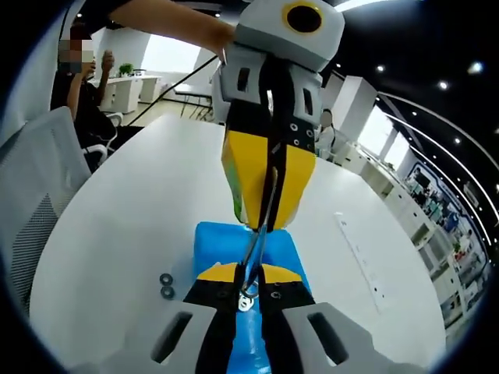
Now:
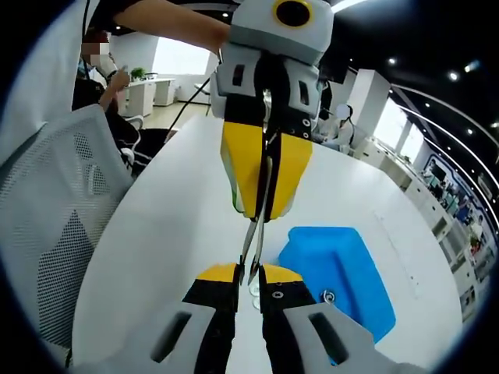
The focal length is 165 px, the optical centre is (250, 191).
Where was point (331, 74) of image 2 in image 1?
hidden
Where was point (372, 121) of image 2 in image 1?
[356, 128]
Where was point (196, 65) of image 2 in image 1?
[184, 63]
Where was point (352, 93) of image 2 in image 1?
[338, 98]
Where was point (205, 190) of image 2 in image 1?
[147, 187]
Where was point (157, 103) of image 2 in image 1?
[143, 100]
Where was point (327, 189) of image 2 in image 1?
hidden
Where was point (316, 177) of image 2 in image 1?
hidden
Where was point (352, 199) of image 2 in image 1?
[309, 202]
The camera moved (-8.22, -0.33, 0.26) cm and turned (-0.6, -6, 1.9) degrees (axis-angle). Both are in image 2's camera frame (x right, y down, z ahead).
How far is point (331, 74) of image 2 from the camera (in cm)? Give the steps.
Same point in image 1: hidden, so can't triangulate
Estimated depth ≈ 129.4 cm
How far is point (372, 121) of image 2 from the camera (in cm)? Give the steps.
Same point in image 1: (356, 128)
Lens distortion: too large to triangulate
Estimated depth ≈ 308.9 cm
